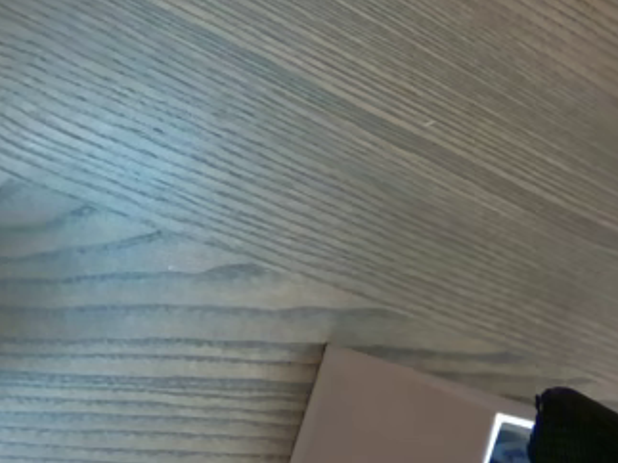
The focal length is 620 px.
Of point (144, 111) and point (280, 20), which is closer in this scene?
point (144, 111)

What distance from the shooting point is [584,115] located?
1.345 feet

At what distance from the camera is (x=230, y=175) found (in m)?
0.28

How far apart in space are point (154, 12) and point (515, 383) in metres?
0.30

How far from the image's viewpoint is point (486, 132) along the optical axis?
0.36m

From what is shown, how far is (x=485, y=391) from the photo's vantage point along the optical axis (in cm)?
37.8

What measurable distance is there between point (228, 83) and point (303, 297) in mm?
108

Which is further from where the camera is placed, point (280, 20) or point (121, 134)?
point (280, 20)

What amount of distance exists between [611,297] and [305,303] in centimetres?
23.8

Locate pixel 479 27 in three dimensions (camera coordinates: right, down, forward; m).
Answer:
(0.094, -0.115, 0.355)

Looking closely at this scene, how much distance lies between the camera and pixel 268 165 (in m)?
0.29

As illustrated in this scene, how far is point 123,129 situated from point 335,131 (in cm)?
10.7

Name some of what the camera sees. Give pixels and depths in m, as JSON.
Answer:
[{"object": "container", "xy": [385, 437], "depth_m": 0.259}]

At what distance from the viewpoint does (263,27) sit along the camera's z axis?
28.1 cm

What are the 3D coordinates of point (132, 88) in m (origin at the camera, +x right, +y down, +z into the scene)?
(-0.074, -0.059, 0.250)

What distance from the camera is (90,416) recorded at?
0.25 m

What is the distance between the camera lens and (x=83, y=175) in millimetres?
242
